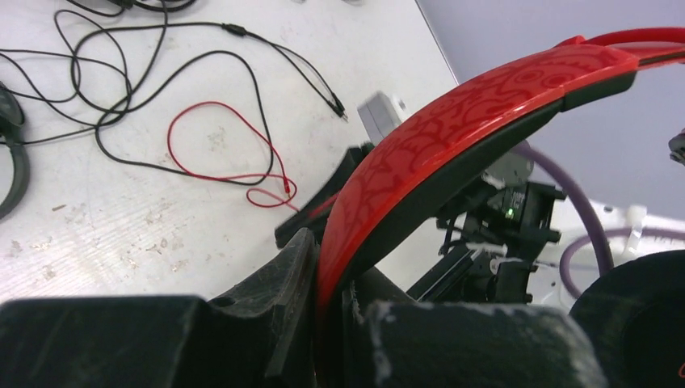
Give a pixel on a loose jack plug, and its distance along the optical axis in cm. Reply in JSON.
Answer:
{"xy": [339, 109], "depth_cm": 57.8}

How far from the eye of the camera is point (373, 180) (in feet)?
0.293

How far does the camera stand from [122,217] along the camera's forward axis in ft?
1.329

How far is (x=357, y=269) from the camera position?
0.087m

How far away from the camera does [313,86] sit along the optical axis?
565mm

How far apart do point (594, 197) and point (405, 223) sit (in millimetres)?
782

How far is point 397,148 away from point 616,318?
12.8cm

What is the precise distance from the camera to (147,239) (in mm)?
414

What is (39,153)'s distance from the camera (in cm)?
37.8

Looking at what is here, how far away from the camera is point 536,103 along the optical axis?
71 mm

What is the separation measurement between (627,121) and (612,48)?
689mm

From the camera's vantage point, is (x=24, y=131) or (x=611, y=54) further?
(x=24, y=131)

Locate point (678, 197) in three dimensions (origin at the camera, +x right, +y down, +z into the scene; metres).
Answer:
(0.577, -0.001, 0.591)

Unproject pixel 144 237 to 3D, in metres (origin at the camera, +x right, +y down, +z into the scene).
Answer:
(-0.233, 0.046, 0.413)

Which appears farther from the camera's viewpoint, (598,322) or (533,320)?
(598,322)

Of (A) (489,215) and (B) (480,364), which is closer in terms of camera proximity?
(B) (480,364)

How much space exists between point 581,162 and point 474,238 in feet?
1.566

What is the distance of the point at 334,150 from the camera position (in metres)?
0.563
